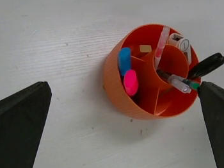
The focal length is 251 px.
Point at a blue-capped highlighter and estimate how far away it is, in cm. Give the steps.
Position in the image: (124, 59)
Edge pixels: (124, 47), (124, 74)
Apparent size = 74 - 47 = 27 px
True size ~ 3.7 cm
Depth = focal length * true size / apparent size = 251 * 3.7 / 27 = 34.4 cm
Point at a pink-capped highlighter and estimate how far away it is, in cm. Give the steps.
Position in the image: (130, 82)
Edge pixels: (130, 70), (130, 96)
Apparent size = 96 - 70 = 26 px
True size ~ 3.7 cm
Depth = focal length * true size / apparent size = 251 * 3.7 / 26 = 35.7 cm
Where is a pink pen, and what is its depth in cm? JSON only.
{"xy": [161, 46], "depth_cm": 34.8}
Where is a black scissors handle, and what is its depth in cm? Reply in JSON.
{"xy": [207, 65], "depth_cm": 36.1}
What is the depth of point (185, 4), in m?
0.57
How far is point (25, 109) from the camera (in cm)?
11.5
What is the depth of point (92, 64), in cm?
43.8
